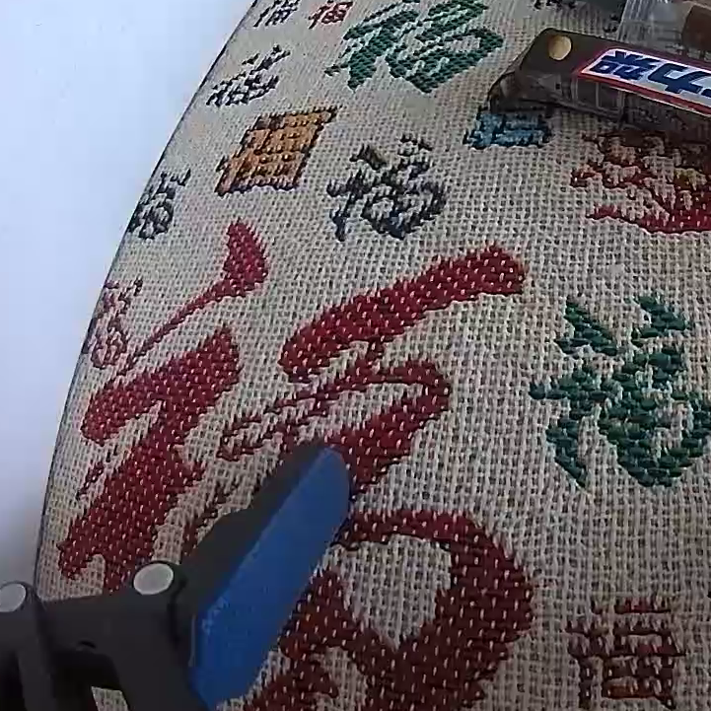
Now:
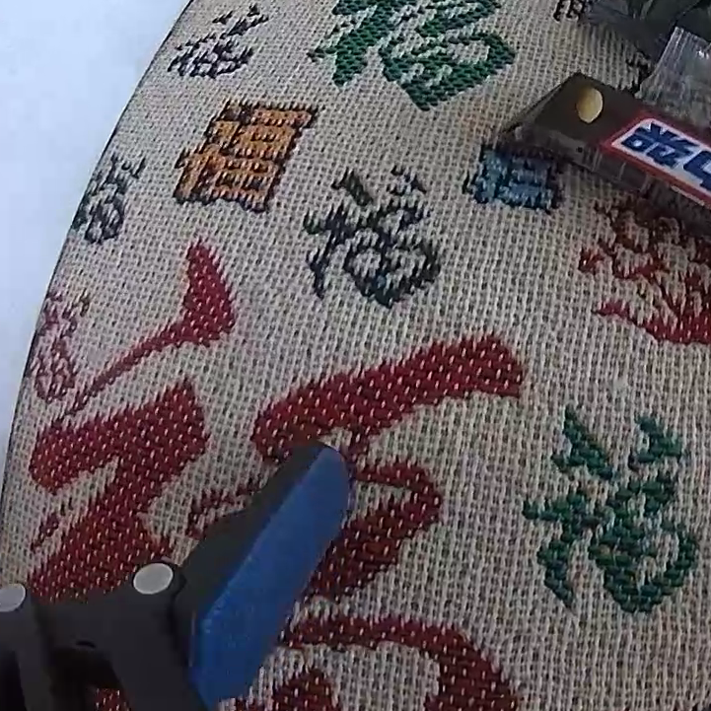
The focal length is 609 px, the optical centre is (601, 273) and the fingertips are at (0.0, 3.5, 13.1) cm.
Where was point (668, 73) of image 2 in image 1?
[633, 21]
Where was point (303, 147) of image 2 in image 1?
[324, 137]
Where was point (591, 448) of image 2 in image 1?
[594, 329]
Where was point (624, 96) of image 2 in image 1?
[590, 38]
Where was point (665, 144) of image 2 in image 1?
[629, 64]
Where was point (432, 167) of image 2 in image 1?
[435, 130]
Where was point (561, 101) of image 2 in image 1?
[535, 49]
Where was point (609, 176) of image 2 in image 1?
[590, 107]
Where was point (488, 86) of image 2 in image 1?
[480, 65]
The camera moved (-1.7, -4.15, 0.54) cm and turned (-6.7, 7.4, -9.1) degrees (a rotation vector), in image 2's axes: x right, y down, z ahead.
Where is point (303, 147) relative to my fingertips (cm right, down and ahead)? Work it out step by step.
Same point in image 1: (324, 137)
Lens distortion: large, but it has little effect on this depth
Corrected for the turn = (324, 137) rotated by (6.7, -7.4, 9.1) degrees = (244, -7)
Shift in y = -7 - 147 = -154 px
Pixels from centre = -7 - 273 = -280 px
Depth = (focal length * move down - pixels from centre * move ahead) / shift = (609 * (-4.15) - (-280) * 0.54) / (-154) = (-2527.35 - (-151.2)) / (-154) = -2376.15 / (-154) = 15.4 cm
Right of the camera ≈ -8.3 cm
Down from the camera ≈ -3.6 cm
Offset = (right, down, depth) - fingertips = (-8.3, -3.6, 15.4) - (0.0, 3.5, 13.1) = (-8.3, -7.1, 2.3) cm
Between the fingers? no
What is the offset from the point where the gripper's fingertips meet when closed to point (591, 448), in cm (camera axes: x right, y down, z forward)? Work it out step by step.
Same point in image 1: (594, 329)
Lens distortion: small
Corrected for the turn = (594, 329) rotated by (6.7, -7.4, 9.1) degrees = (512, 250)
Shift in y = 250 - 448 = -198 px
Pixels from centre = 250 - 273 = -23 px
Depth = (focal length * move down - pixels from centre * move ahead) / shift = (609 * (-4.15) - (-23) * 0.54) / (-198) = (-2527.35 - (-12.42)) / (-198) = -2514.93 / (-198) = 12.7 cm
Right of the camera ≈ -0.2 cm
Down from the camera ≈ 3.8 cm
Offset = (right, down, depth) - fingertips = (-0.2, 3.8, 12.7) - (0.0, 3.5, 13.1) = (-0.2, 0.3, -0.4) cm
Between the fingers? yes
